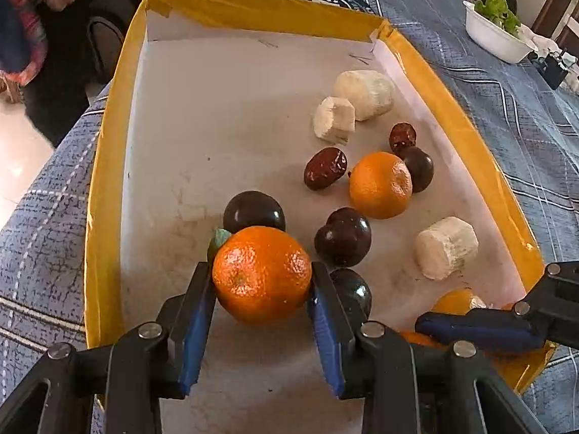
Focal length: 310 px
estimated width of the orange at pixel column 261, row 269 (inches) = 1.4
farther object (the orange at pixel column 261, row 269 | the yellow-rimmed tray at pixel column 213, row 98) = yellow-rimmed tray
